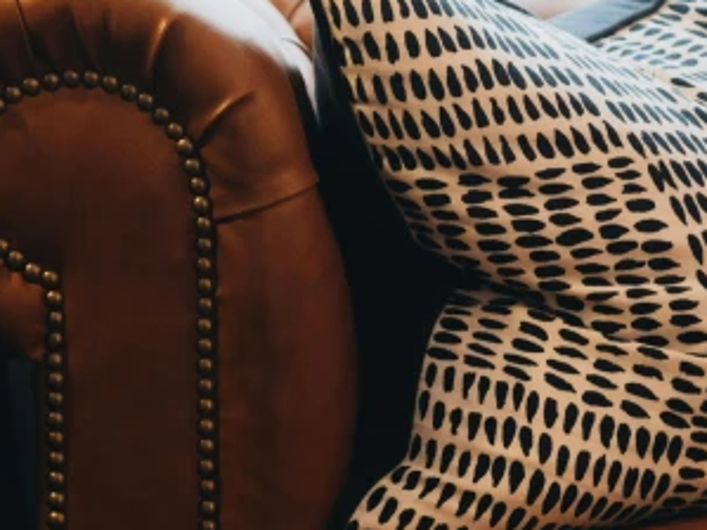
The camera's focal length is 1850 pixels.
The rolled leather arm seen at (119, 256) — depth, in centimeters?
123.1 centimeters.
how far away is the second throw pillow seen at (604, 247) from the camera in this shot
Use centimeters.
129.4 centimeters.
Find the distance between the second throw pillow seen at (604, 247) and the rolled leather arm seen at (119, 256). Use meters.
0.336 meters.
